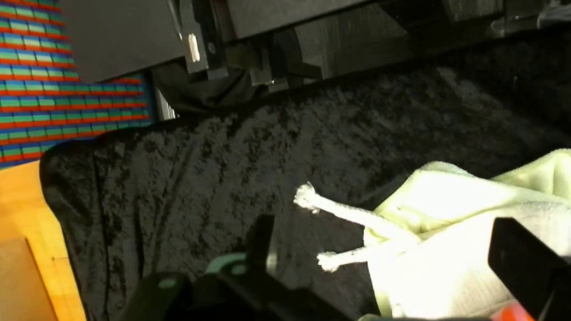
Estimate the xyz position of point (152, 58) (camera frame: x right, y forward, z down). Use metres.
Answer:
(-0.123, 0.385, -0.094)

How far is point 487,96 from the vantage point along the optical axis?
12.41 inches

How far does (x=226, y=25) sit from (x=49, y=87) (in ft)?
3.435

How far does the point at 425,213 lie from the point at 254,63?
206mm

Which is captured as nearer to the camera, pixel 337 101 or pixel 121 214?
pixel 337 101

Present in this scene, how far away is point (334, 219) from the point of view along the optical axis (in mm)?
390

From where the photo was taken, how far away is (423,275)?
0.327 m

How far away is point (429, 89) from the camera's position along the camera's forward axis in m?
0.336

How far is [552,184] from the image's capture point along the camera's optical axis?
29.1 centimetres

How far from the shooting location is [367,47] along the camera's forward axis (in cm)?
127.5

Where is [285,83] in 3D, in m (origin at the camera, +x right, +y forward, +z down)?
(0.001, 0.423, -0.081)

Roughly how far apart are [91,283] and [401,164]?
0.464 m

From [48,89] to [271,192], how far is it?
3.425ft

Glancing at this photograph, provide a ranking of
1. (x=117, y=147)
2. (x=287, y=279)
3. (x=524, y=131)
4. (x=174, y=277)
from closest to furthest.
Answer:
(x=174, y=277), (x=524, y=131), (x=287, y=279), (x=117, y=147)

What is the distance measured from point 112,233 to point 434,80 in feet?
1.437

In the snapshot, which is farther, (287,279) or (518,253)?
(287,279)

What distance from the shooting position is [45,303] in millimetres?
630

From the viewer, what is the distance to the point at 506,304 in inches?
11.46

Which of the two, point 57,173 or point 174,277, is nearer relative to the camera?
point 174,277

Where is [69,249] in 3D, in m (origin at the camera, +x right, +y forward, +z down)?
(-0.304, 0.583, 0.126)

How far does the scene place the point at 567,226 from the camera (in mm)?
245

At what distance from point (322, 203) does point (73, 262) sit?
406 millimetres

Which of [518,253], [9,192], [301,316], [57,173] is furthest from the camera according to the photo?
[9,192]
